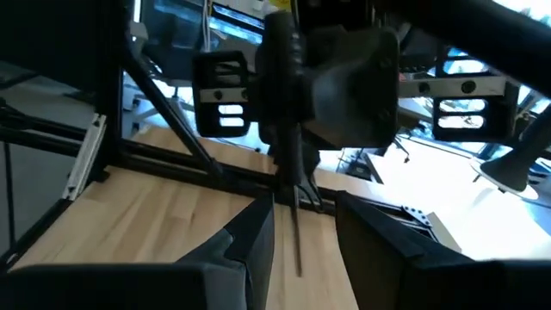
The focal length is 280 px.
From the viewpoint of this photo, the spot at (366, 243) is 0.076 m away.
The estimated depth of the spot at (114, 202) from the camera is 0.476 m.
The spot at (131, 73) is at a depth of 0.459 m.
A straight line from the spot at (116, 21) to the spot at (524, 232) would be 1.405 m long.
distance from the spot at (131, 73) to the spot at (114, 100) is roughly 0.063 m
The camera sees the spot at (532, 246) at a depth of 0.950 m.
